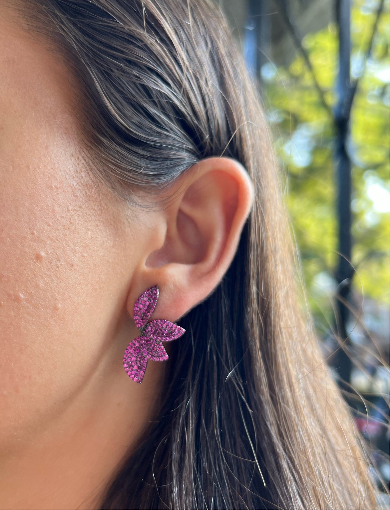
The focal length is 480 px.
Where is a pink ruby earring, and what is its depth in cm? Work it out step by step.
Location: (148, 336)
Edges: (137, 382), (158, 287)
Size in pixels = √((158 − 137)² + (382 − 287)²) = 97 px
True size ≈ 3.5 cm
Distance = focal length × true size ÷ size in pixels = 480 × 3.5 ÷ 97 = 17.3 cm
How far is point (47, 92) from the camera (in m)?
0.16
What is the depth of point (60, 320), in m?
0.16
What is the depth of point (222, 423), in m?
0.19
